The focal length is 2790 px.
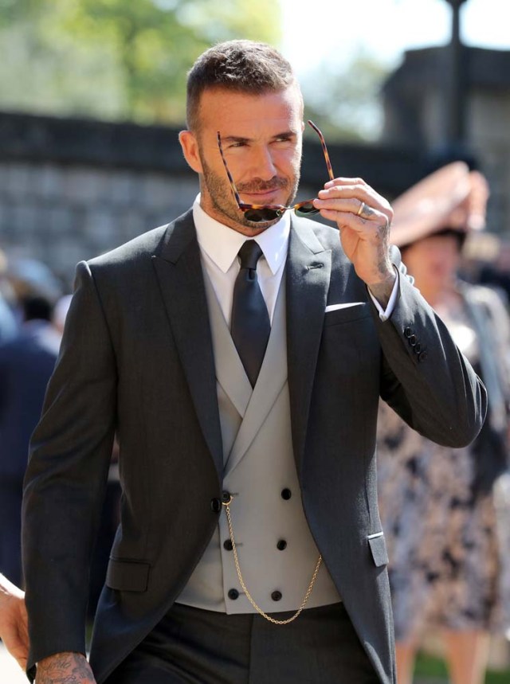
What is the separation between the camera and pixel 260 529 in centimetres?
628

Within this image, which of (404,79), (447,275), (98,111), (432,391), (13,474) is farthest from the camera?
(98,111)

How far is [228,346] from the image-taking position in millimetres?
6453

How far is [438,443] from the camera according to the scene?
644 cm

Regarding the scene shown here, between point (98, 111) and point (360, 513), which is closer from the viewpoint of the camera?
point (360, 513)

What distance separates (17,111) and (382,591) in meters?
25.1

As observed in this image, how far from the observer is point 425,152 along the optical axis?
109 ft

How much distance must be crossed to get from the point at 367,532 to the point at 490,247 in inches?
683

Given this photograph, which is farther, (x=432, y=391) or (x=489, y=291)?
(x=489, y=291)

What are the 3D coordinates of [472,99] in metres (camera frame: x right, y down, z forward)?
(2.73, -3.06, 35.12)

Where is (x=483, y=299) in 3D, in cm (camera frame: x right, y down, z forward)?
(104, -20, 1273)

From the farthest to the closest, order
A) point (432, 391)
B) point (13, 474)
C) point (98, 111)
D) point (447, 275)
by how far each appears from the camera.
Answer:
point (98, 111), point (13, 474), point (447, 275), point (432, 391)

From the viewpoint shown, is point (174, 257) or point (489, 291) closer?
point (174, 257)

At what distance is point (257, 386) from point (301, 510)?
0.98 ft

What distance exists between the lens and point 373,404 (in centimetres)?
646

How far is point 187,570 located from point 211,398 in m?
0.39

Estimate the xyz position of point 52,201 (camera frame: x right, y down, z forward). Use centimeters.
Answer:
(-228, -159, 3142)

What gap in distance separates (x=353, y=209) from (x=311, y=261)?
0.73 metres

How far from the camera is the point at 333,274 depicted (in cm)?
661

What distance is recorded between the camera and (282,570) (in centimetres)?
626

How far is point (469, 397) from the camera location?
620 centimetres

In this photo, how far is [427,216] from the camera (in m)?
12.4

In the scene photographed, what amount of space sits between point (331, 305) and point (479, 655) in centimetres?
591
